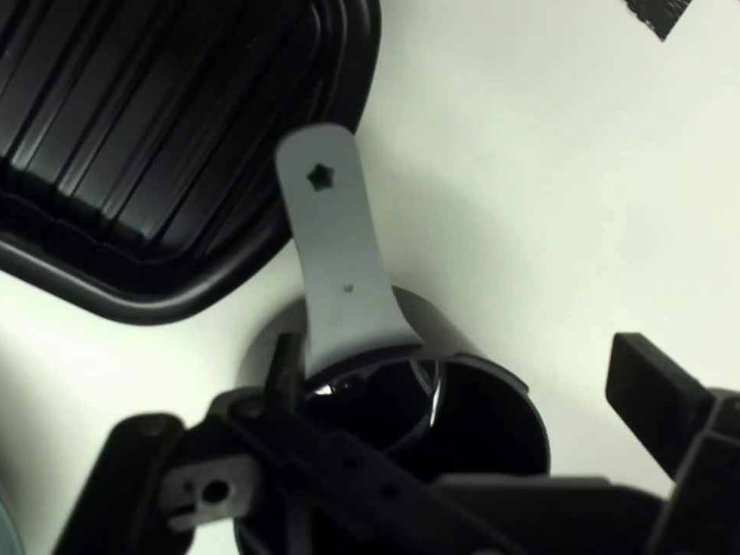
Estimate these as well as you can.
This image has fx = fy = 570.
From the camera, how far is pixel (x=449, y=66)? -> 22.2 centimeters
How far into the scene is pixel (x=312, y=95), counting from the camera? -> 21.2 centimeters
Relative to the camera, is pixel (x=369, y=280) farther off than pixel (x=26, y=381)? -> No
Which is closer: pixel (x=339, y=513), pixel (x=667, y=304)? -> Pixel (x=339, y=513)
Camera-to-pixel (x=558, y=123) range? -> 24.3 centimeters
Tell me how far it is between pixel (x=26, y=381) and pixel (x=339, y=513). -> 20.3 centimeters
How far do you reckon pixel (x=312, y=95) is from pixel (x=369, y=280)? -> 8.5 centimeters
